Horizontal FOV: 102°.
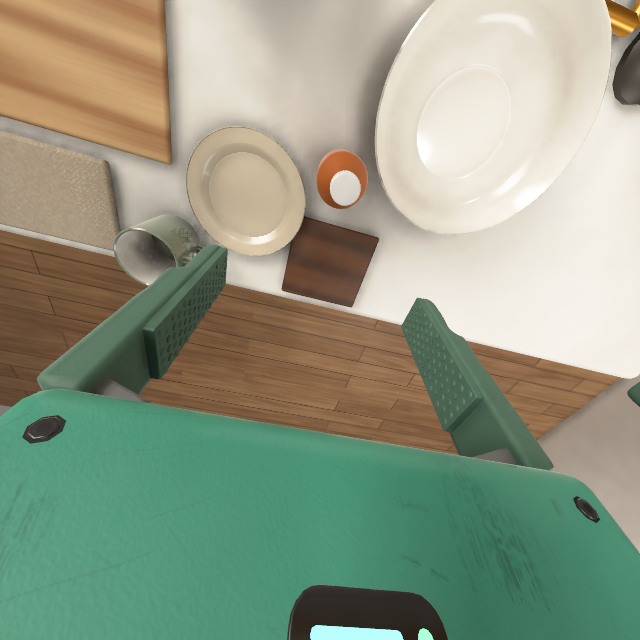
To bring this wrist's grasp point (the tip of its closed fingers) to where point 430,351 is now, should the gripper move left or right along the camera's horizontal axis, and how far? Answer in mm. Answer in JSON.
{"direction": "right", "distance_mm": 50}

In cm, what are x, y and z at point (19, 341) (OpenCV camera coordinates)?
(-169.1, 12.1, 146.1)

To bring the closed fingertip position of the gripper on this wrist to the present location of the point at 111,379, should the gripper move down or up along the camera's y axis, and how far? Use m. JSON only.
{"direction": "down", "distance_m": 0.031}

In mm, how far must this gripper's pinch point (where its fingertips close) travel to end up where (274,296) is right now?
1157

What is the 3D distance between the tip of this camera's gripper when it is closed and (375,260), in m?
0.268

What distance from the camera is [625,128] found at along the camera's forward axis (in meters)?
0.297

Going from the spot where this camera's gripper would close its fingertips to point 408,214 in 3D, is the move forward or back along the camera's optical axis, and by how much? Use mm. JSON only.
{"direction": "forward", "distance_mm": 158}

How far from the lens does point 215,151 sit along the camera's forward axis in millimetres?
304

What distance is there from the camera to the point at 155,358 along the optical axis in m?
0.081

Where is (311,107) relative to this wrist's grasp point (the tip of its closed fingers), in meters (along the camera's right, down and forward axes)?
(-0.011, -0.221, 0.144)

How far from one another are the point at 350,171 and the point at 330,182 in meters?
0.019

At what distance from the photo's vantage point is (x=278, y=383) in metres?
1.631

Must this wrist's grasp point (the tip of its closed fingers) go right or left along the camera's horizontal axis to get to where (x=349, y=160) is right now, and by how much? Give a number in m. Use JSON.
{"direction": "right", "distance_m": 0.026}

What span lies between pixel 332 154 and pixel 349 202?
0.205ft

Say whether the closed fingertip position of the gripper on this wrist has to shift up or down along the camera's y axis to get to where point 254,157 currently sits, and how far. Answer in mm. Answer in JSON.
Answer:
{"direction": "up", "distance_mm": 180}

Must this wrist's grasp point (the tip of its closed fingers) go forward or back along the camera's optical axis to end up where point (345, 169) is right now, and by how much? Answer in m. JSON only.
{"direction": "forward", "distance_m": 0.094}

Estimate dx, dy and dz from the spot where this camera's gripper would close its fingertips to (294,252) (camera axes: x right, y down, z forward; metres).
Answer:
(-0.038, -0.082, 0.231)

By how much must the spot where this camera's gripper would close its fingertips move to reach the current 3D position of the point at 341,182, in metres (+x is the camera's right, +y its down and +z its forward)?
(0.017, -0.098, 0.070)

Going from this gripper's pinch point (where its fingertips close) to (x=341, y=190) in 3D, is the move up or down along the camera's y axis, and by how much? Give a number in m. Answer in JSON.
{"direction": "up", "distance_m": 0.093}

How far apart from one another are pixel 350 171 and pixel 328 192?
0.035m
